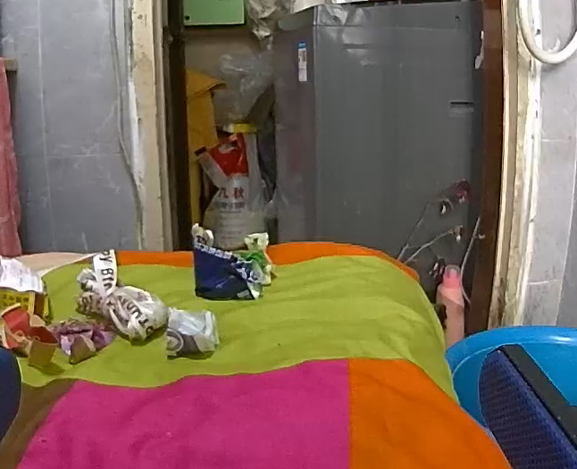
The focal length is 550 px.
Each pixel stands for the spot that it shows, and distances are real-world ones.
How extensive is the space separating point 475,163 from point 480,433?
122.4 centimetres

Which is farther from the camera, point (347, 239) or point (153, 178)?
point (347, 239)

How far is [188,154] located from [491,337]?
4.584 ft

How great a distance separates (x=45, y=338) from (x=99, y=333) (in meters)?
0.06

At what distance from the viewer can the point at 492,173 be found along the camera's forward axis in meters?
1.10

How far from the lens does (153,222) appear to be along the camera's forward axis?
3.134 feet

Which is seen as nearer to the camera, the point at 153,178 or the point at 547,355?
the point at 547,355

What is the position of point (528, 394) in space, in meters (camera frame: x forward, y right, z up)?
(0.093, 0.045, -0.030)

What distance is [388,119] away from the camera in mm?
1334

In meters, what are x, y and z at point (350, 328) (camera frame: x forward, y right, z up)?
(0.371, 0.043, -0.064)

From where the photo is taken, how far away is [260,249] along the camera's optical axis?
0.50 meters

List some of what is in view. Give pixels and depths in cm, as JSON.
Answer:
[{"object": "grey washing machine", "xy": [382, 119], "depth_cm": 133.2}, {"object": "blue pack", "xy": [228, 270], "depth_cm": 44.5}]

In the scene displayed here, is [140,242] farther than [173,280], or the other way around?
[140,242]

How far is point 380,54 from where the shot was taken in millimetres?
1288

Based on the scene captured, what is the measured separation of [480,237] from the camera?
1.19 metres

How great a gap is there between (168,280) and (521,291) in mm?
848

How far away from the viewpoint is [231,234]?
1.89 meters

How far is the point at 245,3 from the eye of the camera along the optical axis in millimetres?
1948
